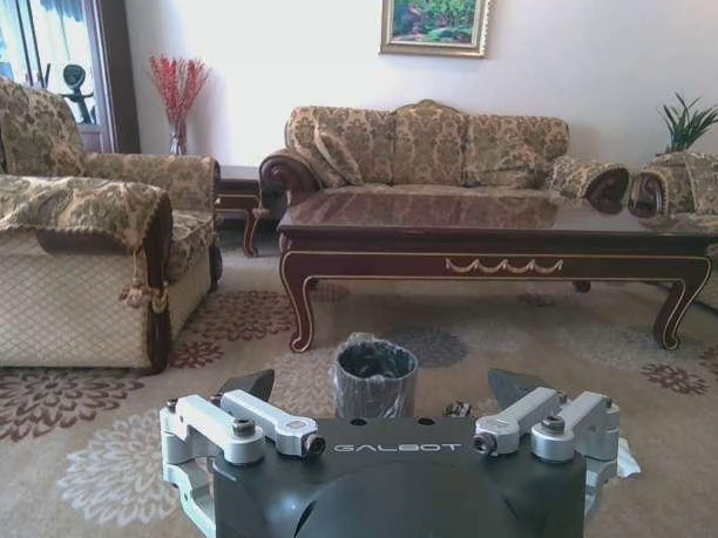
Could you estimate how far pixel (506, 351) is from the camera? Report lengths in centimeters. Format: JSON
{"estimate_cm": 186}
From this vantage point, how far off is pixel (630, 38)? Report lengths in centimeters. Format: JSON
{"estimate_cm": 346}
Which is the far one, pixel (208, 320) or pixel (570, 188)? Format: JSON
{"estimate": "pixel (570, 188)"}
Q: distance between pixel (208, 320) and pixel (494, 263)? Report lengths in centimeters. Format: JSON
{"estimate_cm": 124}
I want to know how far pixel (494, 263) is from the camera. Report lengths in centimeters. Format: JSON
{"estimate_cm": 174}
